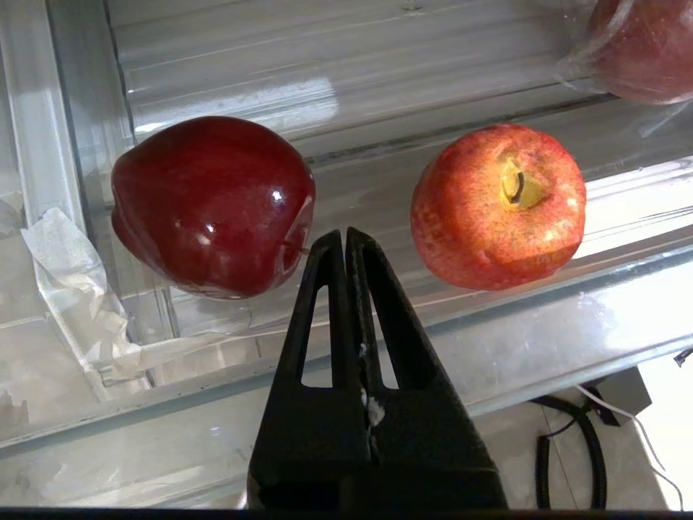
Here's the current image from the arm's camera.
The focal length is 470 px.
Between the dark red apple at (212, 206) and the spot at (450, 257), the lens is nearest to the dark red apple at (212, 206).
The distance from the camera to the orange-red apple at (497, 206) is 19.8 centimetres.
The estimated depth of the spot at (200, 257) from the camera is 18.3 centimetres.
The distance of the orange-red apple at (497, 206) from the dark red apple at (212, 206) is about 11.4 centimetres.
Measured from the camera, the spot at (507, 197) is 20.1 centimetres away.
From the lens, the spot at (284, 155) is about 19.3 centimetres away.
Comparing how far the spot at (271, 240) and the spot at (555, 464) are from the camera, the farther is the spot at (555, 464).
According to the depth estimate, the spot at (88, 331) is 18.9 centimetres from the camera.
